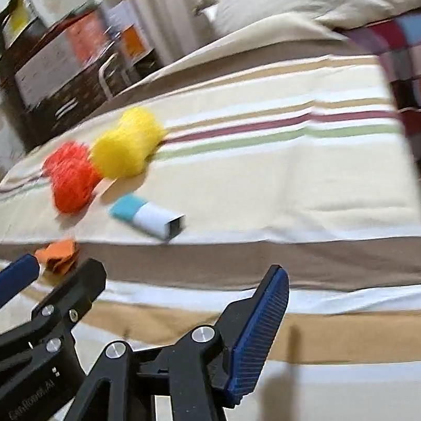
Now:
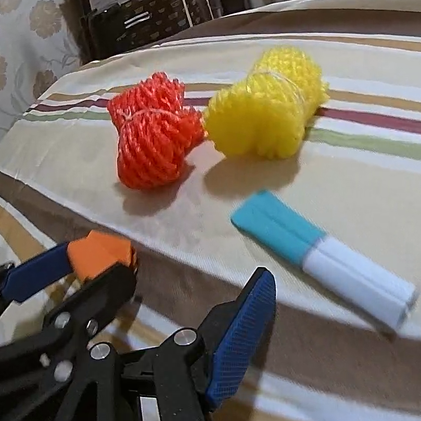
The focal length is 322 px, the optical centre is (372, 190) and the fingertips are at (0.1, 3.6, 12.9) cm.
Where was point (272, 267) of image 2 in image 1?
[123, 227]
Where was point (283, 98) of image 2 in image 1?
[130, 138]
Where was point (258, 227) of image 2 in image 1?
[119, 210]
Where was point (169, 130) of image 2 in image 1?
[77, 173]
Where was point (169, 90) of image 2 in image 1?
[75, 150]
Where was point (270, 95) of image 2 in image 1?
[119, 137]
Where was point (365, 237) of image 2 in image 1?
[167, 201]
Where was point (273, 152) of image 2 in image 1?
[131, 171]
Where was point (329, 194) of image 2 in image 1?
[157, 185]
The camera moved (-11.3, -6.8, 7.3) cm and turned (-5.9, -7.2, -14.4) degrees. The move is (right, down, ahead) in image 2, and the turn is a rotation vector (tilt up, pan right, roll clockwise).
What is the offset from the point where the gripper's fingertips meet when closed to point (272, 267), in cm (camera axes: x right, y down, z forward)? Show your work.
Match in image 1: (123, 227)
Lens distortion: too large to triangulate
Depth by eye ≈ 13.3 cm
Right of the camera ≈ -4.4 cm
Down from the camera ≈ 3.3 cm
From the fingertips = (right, down, depth) − fingertips = (-4.4, 3.3, 13.3) − (0.1, 3.6, 12.9) = (-4.5, -0.3, 0.4) cm
Between the fingers? maybe
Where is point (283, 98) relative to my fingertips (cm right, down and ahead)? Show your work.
Match in image 1: (130, 138)
Lens distortion: too large to triangulate
Depth by eye ≈ 14.6 cm
Right of the camera ≈ -4.3 cm
Down from the camera ≈ -4.4 cm
From the fingertips = (right, down, depth) − fingertips = (-4.3, -4.4, 14.6) − (0.1, 3.6, 12.9) = (-4.4, -8.0, 1.7) cm
Between the fingers? no
